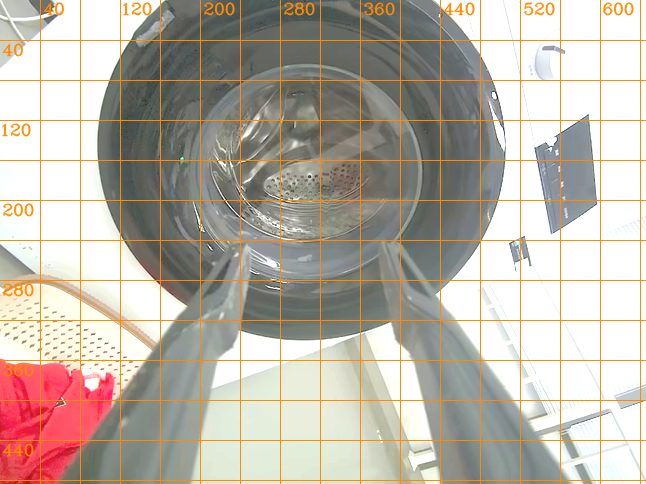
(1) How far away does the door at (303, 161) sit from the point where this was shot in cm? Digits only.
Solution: 48.7
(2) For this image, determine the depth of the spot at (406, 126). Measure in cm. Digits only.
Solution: 40.8
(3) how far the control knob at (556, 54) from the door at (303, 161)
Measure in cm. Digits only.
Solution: 33.6
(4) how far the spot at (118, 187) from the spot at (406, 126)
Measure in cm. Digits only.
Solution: 36.6
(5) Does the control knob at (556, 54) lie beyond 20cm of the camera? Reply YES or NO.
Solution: YES
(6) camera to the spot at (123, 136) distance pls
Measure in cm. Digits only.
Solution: 37.1
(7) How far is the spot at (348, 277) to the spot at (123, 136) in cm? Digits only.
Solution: 35.4
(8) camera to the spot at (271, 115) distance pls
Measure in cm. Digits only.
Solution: 43.8
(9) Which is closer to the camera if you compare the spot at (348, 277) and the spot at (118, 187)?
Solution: spot at (118, 187)
